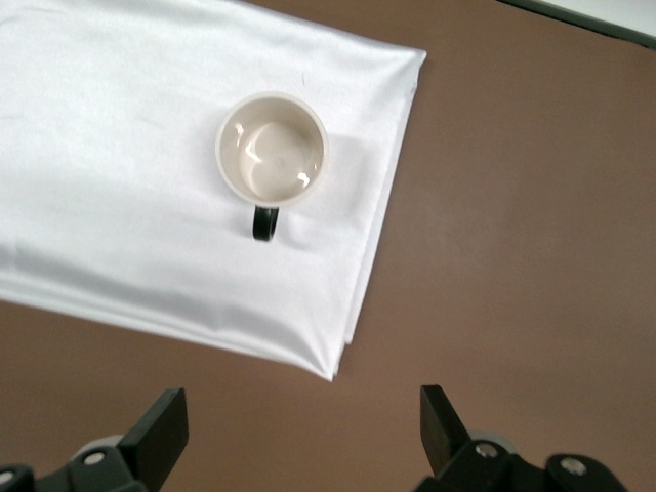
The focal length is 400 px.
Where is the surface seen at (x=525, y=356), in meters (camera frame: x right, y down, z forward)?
(0.219, 0.122, 0.442)

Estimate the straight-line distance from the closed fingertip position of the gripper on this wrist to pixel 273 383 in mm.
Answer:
284

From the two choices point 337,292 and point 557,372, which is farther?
point 557,372

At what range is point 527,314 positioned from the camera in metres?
0.44

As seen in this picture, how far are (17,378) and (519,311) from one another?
54.4cm

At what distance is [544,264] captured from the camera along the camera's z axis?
436mm

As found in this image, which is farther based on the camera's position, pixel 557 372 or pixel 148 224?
pixel 557 372

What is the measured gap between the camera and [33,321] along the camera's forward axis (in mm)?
411

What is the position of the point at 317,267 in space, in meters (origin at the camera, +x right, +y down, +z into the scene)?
(-0.014, 0.020, 0.418)

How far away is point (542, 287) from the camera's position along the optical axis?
0.44 meters

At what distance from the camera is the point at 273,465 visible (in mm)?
434

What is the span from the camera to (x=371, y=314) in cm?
43.0

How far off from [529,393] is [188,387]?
14.91 inches

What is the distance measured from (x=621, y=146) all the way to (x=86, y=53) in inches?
22.61

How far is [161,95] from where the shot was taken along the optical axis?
0.40 metres

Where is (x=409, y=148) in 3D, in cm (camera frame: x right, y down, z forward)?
(8.4, -10.6, 42.0)

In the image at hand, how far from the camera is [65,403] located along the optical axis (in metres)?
0.42

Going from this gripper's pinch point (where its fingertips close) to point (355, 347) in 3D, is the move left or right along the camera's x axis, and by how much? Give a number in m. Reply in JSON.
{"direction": "right", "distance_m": 0.038}

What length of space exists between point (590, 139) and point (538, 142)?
0.195 ft

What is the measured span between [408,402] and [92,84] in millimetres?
473

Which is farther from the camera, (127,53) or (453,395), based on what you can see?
(453,395)

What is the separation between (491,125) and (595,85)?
123mm

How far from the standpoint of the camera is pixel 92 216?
405 millimetres

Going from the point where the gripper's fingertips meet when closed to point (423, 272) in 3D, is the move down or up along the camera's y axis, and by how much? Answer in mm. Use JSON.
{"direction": "up", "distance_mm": 33}

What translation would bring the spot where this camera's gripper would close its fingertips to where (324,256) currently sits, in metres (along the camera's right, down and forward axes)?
(0.005, -0.050, 0.254)
